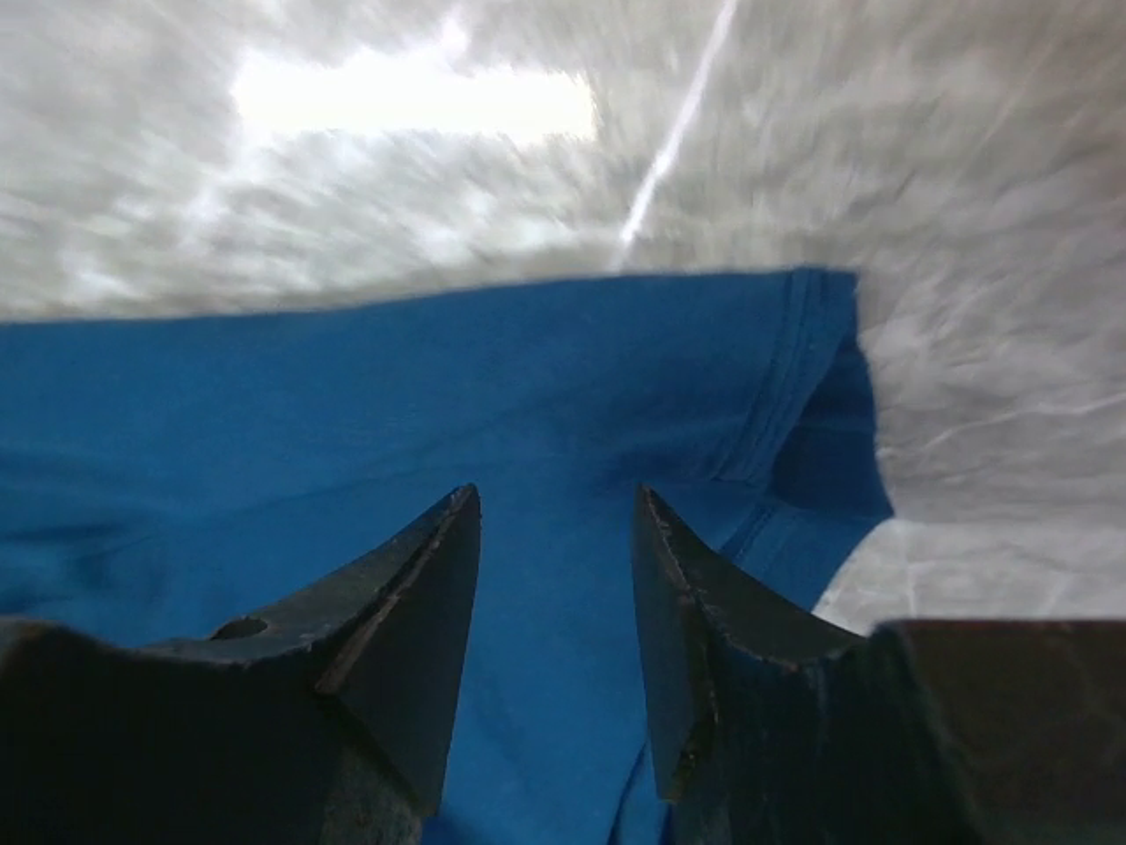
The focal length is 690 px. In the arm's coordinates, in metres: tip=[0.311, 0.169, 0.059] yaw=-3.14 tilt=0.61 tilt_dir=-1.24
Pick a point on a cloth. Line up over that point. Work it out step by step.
Cloth: at (352, 405)
Going straight down, the gripper lands at: (596, 436)
Offset right in the image ≈ -0.071 m
Offset up in the image ≈ 0.006 m
Image right, in the arm's axes = (cos(yaw), sin(yaw)) = (cos(-3.14), sin(-3.14)) = (-1.000, -0.002)
Image up, in the arm's axes = (-sin(yaw), cos(yaw)) = (0.002, -1.000)
Move = offset right * image right + offset up * image up = -0.071 * (-1.000, -0.002) + 0.006 * (0.002, -1.000) = (0.071, -0.006) m
Target = tip + move = (0.311, 0.169) + (0.071, -0.006) = (0.382, 0.163) m
Distance to move = sqrt(0.071^2 + (-0.006)^2) = 0.071 m
Already lined up (within 0.02 m)? 0.071 >= 0.02, so no
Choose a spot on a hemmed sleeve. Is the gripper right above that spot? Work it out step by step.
Hemmed sleeve: at (801, 379)
Going straight down, the gripper lands at: (596, 436)
Offset right in the image ≈ 0.053 m
Offset up in the image ≈ 0.020 m
Image right, in the arm's axes = (cos(yaw), sin(yaw)) = (cos(-3.14), sin(-3.14)) = (-1.000, -0.002)
Image up, in the arm's axes = (-sin(yaw), cos(yaw)) = (0.002, -1.000)
Move = offset right * image right + offset up * image up = 0.053 * (-1.000, -0.002) + 0.020 * (0.002, -1.000) = (-0.053, -0.020) m
Target = tip + move = (0.311, 0.169) + (-0.053, -0.020) = (0.258, 0.149) m
Distance to move = sqrt((-0.053)^2 + (-0.020)^2) = 0.057 m
Lined up (within 0.02 m)? 0.057 >= 0.02, so no
